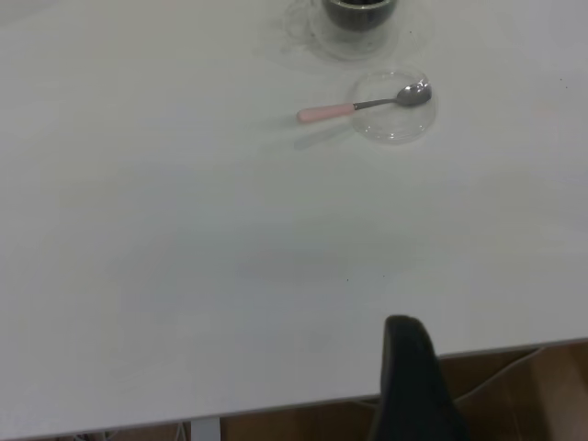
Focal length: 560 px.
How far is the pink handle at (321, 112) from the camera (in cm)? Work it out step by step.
Physical span ≈ 5.6 cm
Opposite edges: (298, 117), (354, 106)
Apparent span = √((354 - 298)² + (117 - 106)²) = 57 px
Depth = focal length × physical span / apparent span = 560 × 5.6 / 57 = 55.0 cm
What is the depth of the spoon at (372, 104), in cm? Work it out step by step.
Physical span ≈ 13.5 cm
Opposite edges: (300, 122), (431, 90)
Apparent span = √((431 - 300)² + (122 - 90)²) = 135 px
Depth = focal length × physical span / apparent span = 560 × 13.5 / 135 = 56.0 cm
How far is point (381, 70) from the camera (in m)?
0.579
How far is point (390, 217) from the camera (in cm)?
50.7
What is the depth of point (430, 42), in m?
0.594
